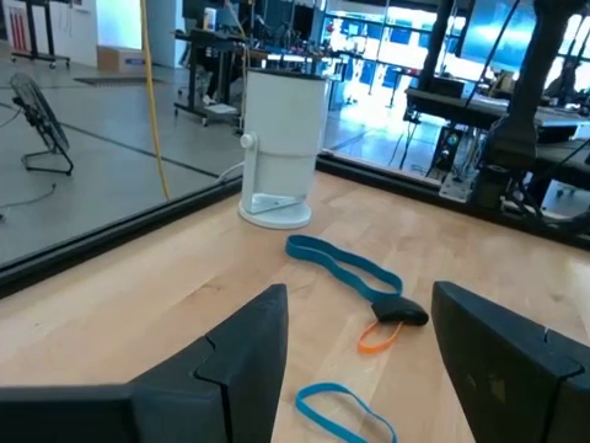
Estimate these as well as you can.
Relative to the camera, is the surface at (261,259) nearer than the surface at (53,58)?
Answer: yes
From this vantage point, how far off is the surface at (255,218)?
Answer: 538 mm
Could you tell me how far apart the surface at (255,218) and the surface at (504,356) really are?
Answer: 479 mm
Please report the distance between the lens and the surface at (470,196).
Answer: 711 mm
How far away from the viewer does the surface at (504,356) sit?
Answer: 69 mm
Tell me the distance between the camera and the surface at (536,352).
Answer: 62 mm
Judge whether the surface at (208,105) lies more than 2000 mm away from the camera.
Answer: yes
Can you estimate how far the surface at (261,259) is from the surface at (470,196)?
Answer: 448 mm
